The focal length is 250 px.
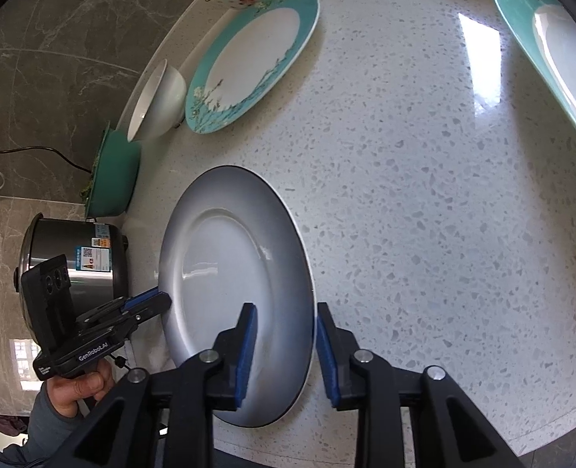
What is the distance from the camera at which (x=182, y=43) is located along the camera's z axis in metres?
0.293

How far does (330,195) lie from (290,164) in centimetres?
3.6

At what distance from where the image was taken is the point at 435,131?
3.70 inches

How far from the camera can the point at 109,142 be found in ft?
1.041

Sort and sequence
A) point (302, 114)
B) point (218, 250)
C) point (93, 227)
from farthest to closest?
point (93, 227) → point (218, 250) → point (302, 114)

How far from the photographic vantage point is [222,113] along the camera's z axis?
0.192m

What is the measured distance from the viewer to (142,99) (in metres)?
0.264

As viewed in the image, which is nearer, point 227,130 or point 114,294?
point 227,130

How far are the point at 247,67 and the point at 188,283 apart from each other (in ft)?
0.682

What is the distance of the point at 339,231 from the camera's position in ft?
0.403

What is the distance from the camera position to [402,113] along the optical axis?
0.342ft

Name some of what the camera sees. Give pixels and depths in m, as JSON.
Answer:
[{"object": "steel cooker", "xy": [77, 258], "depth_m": 0.268}]

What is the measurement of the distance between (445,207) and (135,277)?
15.99 inches

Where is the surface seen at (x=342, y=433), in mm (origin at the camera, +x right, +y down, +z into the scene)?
(33, 115, 105)

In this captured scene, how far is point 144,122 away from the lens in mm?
208

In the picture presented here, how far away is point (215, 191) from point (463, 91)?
0.555 ft

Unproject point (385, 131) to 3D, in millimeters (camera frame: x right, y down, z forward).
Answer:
(50, -52, 110)

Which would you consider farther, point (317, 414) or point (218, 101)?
point (218, 101)
